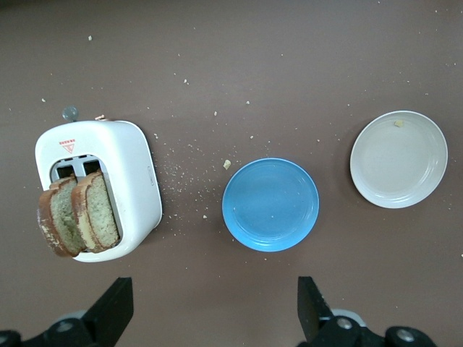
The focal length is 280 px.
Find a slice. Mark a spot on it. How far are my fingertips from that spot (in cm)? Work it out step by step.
Where the fingertips would meet: at (216, 282), depth: about 16.4 cm
Slice: at (55, 216), depth: about 36.9 cm
Forward = object depth - fingertip depth = 36.9 - 16.4 = 20.5 cm
Right of the fingertips: about -22.7 cm
Down from the fingertips: about -0.9 cm
Total distance = sqrt(forward^2 + right^2 + down^2) = sqrt(20.5^2 + (-22.7)^2 + (-0.9)^2) = 30.6 cm
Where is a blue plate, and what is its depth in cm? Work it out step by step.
Location: (270, 204)
Edge pixels: (222, 204), (318, 204)
Span in the image = 318 - 222 = 96 px
Actual span: about 19.8 cm
Depth = focal length * actual span / span in the image = 280 * 19.8 / 96 = 57.8 cm
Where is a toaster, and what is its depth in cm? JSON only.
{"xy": [81, 147], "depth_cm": 41.5}
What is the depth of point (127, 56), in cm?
54.7
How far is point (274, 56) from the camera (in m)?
0.549
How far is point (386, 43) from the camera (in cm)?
54.6
